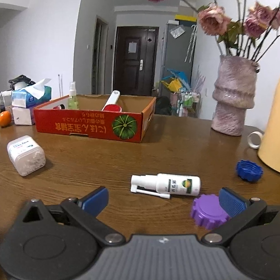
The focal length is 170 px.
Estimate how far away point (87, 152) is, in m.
0.328
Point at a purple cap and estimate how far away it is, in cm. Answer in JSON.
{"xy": [207, 210], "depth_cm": 19.6}
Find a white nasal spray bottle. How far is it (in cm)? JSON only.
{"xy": [167, 185], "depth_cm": 22.9}
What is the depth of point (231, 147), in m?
0.419
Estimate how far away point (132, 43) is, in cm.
395.9
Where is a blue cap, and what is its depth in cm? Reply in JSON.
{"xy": [248, 171], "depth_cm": 29.0}
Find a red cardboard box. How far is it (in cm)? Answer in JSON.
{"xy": [88, 127], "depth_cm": 37.6}
